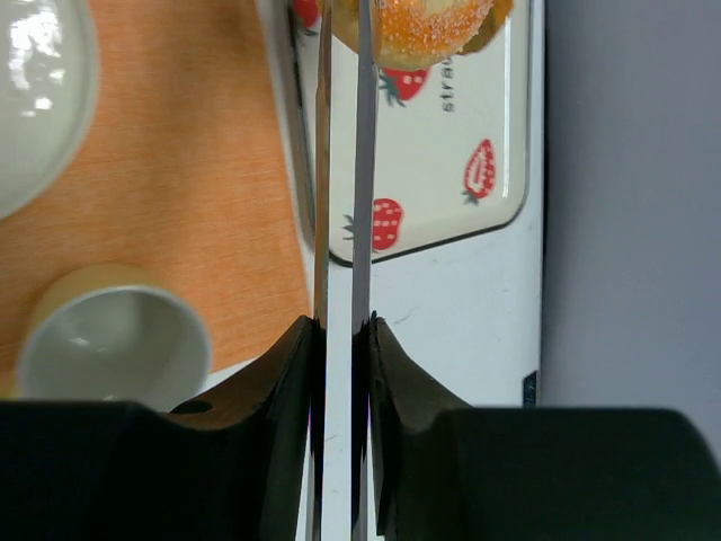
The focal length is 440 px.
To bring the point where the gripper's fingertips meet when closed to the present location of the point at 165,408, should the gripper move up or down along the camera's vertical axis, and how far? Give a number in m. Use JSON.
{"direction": "down", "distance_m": 0.050}

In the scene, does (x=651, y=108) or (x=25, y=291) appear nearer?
(x=25, y=291)

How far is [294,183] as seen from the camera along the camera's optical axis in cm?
33.8

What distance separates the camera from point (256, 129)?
30.5cm

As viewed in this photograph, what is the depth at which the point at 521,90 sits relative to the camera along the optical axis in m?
0.46

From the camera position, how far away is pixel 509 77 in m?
0.45

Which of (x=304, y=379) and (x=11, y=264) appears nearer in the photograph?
(x=304, y=379)

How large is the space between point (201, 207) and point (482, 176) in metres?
0.29

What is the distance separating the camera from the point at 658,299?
0.47 metres

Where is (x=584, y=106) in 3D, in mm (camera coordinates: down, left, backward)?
(-188, -246, -481)

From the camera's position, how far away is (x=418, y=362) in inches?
18.65

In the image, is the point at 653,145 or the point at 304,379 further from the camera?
the point at 653,145

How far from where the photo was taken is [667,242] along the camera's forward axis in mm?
448

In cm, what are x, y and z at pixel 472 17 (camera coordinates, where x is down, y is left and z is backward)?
(-13.8, -5.9, -23.3)

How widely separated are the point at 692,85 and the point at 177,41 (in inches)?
16.91

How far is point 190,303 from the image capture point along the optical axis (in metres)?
0.31

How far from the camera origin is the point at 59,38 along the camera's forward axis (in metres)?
0.24

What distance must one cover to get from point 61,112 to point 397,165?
25.1cm

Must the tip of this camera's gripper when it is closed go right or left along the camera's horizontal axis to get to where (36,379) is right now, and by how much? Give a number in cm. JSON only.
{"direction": "left", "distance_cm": 13.6}

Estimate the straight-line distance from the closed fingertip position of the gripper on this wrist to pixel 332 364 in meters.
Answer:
0.26

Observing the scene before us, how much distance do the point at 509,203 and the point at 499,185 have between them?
0.02 m

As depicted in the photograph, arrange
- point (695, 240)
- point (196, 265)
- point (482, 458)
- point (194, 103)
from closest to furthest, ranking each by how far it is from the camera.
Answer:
1. point (482, 458)
2. point (194, 103)
3. point (196, 265)
4. point (695, 240)

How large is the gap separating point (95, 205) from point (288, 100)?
0.15 metres

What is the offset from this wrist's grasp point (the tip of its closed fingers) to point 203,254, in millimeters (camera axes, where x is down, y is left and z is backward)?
(-33, 104, -159)

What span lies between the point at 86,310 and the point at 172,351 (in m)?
0.07

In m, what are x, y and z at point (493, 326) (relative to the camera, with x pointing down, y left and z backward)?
(0.060, -0.162, -0.536)

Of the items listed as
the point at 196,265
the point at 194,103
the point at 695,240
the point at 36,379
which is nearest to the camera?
the point at 36,379
